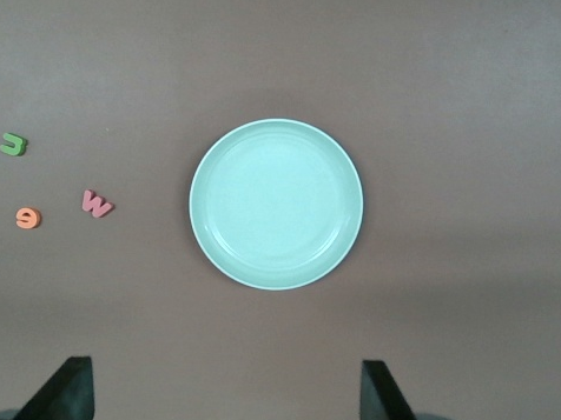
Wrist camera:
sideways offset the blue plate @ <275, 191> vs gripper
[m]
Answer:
It comes to 0.031 m right.
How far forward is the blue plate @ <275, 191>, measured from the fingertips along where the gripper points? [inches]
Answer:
15.1 in.
